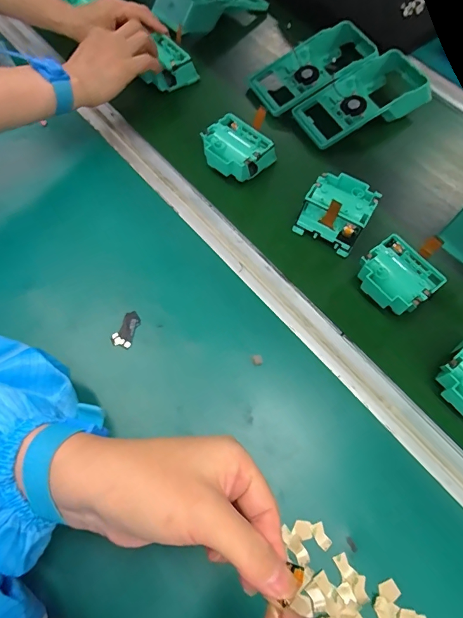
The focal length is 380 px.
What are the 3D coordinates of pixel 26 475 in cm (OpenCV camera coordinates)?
(-12.0, 9.8, 22.4)

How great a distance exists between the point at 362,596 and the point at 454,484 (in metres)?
0.128

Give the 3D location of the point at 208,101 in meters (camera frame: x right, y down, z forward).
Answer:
(-0.033, -0.303, 0.558)

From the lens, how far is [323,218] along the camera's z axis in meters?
0.440

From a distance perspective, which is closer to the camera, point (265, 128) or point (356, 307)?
point (356, 307)

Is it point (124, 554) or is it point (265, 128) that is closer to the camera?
point (124, 554)

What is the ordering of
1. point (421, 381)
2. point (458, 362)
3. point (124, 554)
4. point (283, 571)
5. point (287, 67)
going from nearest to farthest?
point (283, 571)
point (124, 554)
point (458, 362)
point (421, 381)
point (287, 67)

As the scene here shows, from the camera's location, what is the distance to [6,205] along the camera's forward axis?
0.469 m

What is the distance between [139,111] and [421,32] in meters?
0.501

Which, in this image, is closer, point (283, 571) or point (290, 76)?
point (283, 571)

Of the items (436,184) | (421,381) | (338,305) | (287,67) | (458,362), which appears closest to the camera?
(458,362)

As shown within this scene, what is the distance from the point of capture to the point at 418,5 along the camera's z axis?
63.0 cm

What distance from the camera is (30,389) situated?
0.880 ft

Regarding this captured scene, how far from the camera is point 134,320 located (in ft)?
1.288

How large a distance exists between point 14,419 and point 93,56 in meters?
0.425

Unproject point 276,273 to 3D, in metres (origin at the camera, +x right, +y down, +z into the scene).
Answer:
(0.052, -0.040, 0.434)

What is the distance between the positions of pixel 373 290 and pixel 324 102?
311 mm

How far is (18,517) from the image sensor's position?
0.225 metres

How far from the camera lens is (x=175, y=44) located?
0.549 metres

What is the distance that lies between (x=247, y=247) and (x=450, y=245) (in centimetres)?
23.1

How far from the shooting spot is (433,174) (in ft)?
1.726

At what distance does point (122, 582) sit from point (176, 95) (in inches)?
23.60

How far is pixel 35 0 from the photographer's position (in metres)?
0.575
